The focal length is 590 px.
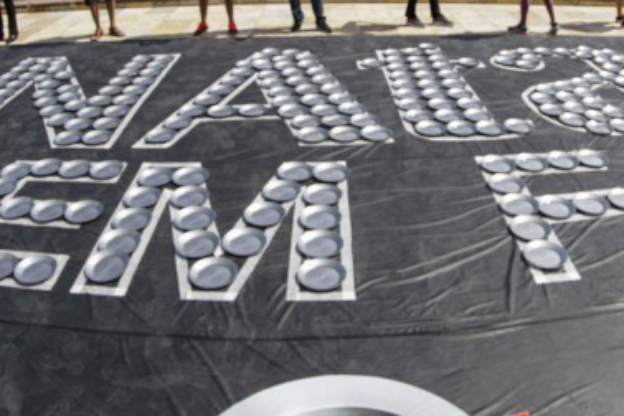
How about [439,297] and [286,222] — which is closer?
[439,297]

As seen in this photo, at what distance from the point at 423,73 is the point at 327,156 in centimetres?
241

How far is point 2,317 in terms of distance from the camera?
4008 mm

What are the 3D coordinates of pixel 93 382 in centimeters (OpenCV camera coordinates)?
(-115, 91, 348)

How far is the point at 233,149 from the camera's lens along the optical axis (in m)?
5.70

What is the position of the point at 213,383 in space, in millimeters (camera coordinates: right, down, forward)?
(-502, 920, 3368)

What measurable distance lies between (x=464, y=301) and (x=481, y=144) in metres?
2.25

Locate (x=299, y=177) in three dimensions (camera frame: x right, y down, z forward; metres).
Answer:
(-0.09, -0.28, 5.16)

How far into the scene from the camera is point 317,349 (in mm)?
3497

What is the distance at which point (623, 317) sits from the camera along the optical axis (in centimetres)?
352

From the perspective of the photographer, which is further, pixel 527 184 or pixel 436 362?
pixel 527 184

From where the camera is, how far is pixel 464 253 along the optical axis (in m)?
4.14

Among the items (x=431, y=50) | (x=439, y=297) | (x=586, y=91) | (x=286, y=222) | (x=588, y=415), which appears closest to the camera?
(x=588, y=415)

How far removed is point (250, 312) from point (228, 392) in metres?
0.59

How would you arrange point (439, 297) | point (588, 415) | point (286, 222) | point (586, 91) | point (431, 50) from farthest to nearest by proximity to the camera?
point (431, 50) → point (586, 91) → point (286, 222) → point (439, 297) → point (588, 415)

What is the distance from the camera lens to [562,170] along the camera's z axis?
16.5 ft

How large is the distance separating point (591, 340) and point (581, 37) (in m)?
6.60

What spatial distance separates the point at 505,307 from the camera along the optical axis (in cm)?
366

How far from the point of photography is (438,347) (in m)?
3.44

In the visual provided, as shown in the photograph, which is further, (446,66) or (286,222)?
(446,66)

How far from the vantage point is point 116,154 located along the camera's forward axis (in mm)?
5760

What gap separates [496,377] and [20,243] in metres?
3.50

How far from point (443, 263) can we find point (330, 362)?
1.14 m
